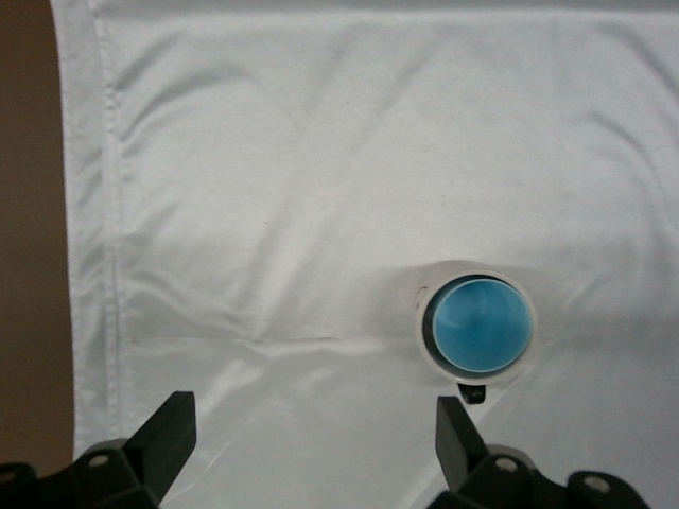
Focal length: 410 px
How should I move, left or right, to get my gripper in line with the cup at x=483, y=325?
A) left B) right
B)
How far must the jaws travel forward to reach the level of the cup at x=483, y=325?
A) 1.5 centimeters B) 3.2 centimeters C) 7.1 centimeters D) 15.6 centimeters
D)
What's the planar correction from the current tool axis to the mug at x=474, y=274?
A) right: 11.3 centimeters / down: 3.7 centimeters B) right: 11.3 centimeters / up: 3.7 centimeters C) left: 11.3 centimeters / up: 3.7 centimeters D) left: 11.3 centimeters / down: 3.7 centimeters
B)
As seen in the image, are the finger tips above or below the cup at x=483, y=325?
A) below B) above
A)
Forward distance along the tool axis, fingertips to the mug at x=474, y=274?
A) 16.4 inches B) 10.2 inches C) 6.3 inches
C)
